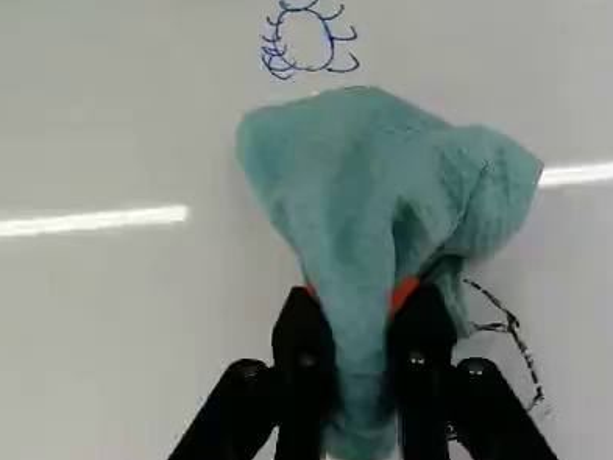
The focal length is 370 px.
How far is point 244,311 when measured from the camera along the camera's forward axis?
0.229 metres

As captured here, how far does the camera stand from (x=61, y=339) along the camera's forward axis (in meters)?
0.244

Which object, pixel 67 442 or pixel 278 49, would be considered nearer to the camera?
pixel 67 442

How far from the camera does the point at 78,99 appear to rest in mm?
303

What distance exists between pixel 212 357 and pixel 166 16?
0.273 m

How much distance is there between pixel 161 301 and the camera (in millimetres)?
240

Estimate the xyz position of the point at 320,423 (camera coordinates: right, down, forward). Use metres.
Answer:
(0.005, 0.057, 0.113)

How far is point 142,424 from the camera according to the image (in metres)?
0.219

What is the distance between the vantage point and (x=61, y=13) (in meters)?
0.337

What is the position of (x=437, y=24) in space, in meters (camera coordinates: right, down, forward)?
(0.101, -0.160, 0.270)

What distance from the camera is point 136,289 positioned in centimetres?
24.5

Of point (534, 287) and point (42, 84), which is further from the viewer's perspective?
point (42, 84)

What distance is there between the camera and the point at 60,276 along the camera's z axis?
0.844ft

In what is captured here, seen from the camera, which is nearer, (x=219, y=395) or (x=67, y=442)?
(x=219, y=395)

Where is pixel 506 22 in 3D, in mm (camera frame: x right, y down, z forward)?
(153, -160, 260)

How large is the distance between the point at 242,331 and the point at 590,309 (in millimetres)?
199

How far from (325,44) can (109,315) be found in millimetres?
237

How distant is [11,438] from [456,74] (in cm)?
35.4

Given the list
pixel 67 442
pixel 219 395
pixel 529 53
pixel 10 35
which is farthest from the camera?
pixel 10 35

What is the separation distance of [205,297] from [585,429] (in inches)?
8.64

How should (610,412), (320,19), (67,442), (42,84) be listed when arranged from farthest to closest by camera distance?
1. (42,84)
2. (320,19)
3. (67,442)
4. (610,412)

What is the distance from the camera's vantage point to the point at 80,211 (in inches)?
10.65
